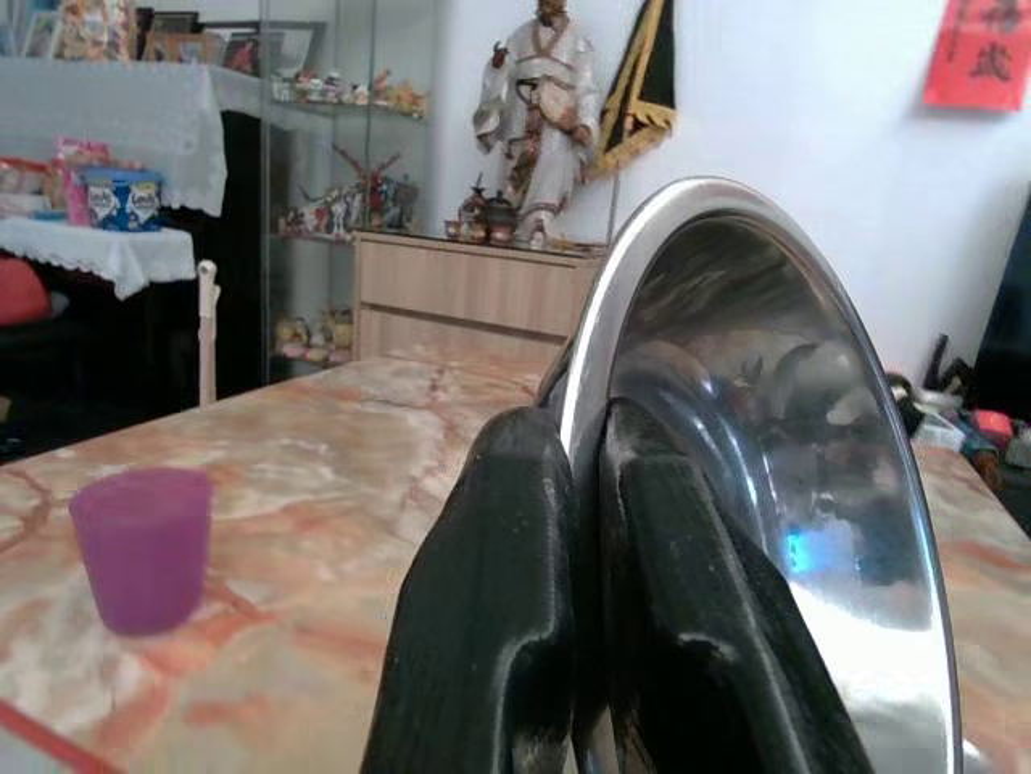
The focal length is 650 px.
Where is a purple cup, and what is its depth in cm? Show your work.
Pixel: (147, 550)
Edges: (141, 468), (141, 636)
Size in pixels = 636 - 468 = 168 px
Actual size: about 9.7 cm
Depth = focal length * actual size / size in pixels = 650 * 9.7 / 168 = 37.5 cm
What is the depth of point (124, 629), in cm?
37.2
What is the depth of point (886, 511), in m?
0.207
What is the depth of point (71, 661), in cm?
35.4
